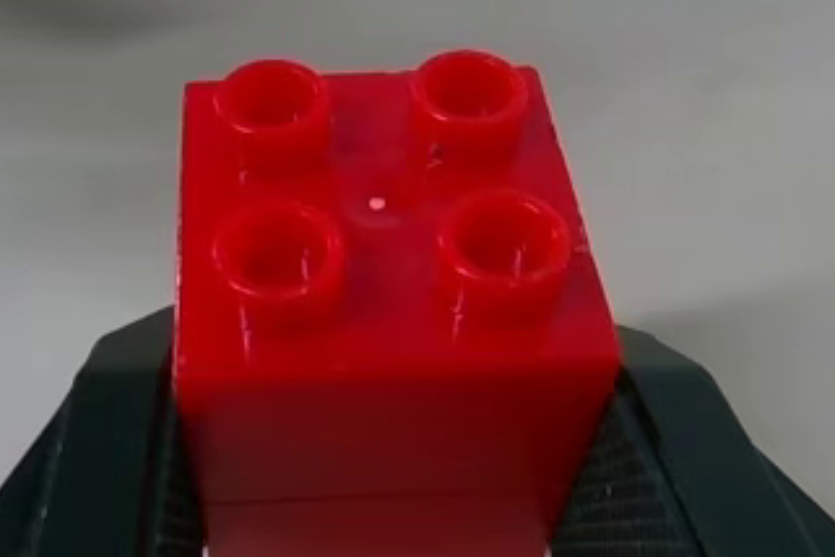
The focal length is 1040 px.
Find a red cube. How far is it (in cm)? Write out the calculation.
Location: (394, 357)
Edge pixels: (179, 328), (608, 310)
Apparent span = sqrt((608 - 179)^2 + (328 - 310)^2) = 429 px
True span ≈ 3.0 cm
Depth = focal length * true span / apparent span = 1040 * 3.0 / 429 = 7.3 cm
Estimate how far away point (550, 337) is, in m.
0.071
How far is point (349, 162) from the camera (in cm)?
8.1
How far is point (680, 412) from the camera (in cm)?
7.0
